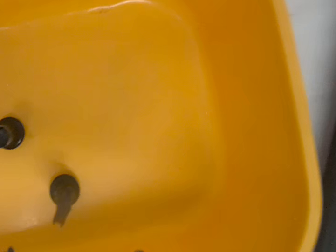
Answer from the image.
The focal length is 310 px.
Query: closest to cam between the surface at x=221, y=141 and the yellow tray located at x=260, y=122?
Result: yellow tray located at x=260, y=122
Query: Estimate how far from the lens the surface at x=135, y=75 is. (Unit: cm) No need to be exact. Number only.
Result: 19
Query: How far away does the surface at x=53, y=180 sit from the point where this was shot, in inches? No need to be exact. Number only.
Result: 7
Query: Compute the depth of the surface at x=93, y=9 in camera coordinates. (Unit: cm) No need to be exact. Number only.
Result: 18
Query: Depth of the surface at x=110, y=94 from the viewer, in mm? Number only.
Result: 190
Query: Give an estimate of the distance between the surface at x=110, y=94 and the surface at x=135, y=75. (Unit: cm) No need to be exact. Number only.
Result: 2
